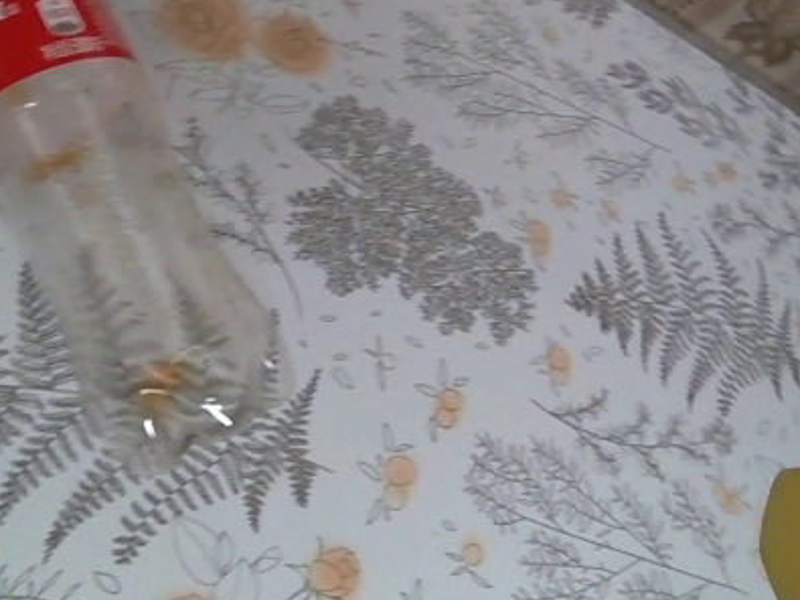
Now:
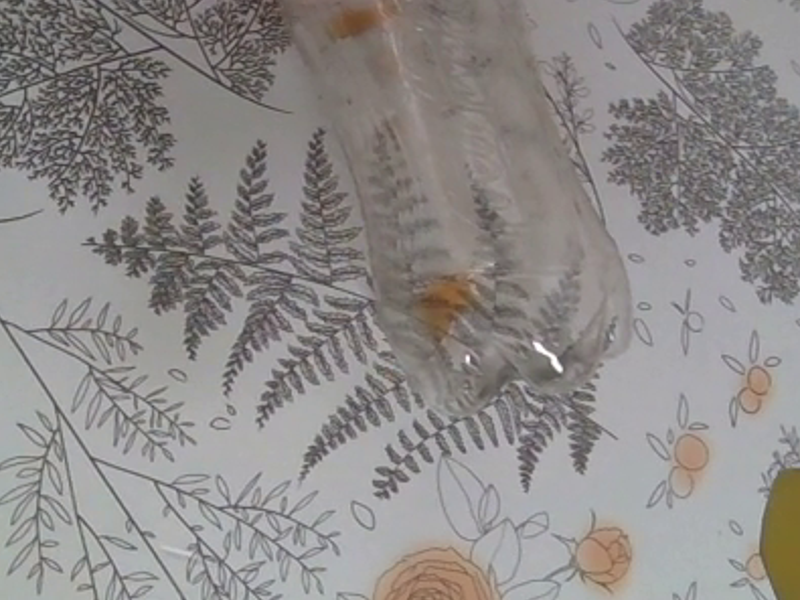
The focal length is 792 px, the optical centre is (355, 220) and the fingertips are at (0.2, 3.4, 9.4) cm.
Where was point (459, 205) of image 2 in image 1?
[160, 303]
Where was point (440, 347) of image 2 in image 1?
[159, 423]
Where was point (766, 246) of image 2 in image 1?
[441, 288]
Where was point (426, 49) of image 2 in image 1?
[97, 183]
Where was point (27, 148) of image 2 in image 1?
out of view
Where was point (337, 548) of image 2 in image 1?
out of view
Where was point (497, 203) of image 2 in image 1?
[193, 296]
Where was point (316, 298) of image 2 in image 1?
[41, 403]
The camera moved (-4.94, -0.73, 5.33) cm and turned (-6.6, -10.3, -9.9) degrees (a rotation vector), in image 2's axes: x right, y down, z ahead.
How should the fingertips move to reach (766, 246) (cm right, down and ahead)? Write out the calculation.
Same point in image 1: (441, 288)
Lens distortion: small
With the camera's turn undone = (441, 288) rotated by (6.6, 10.3, 9.9) degrees = (583, 224)
Shift in x = 583 - 766 = -183 px
Pixels from centre = 583 - 355 = 228 px
Depth = (focal length * move right - pixels from centre * move ahead) / shift = (792 * (-4.94) - 228 * 5.33) / (-183) = (-3912.48 - 1215.24) / (-183) = -5127.72 / (-183) = 28.0 cm
Right of the camera ~ 14.7 cm
Down from the camera ~ 0.9 cm
Offset = (right, down, depth) - fingertips = (14.7, 0.9, 28.0) - (0.2, 3.4, 9.4) = (14.5, -2.5, 18.6) cm
Is that point where the fingertips would close? no
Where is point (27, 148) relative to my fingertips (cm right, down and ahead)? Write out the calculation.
Same point in image 1: out of view, so can't triangulate
Depth ~ 20.1 cm
Right of the camera = (x - centre x) * depth / focal length = (27 - 355) * 20.1 / 792 = -8.3 cm
Down from the camera = (y - centre y) * depth / focal length = (148 - 220) * 20.1 / 792 = -1.8 cm
Offset = (right, down, depth) - fingertips = (-8.3, -1.8, 20.1) - (0.2, 3.4, 9.4) = (-8.5, -5.2, 10.7) cm
Is that point where the fingertips would close? no
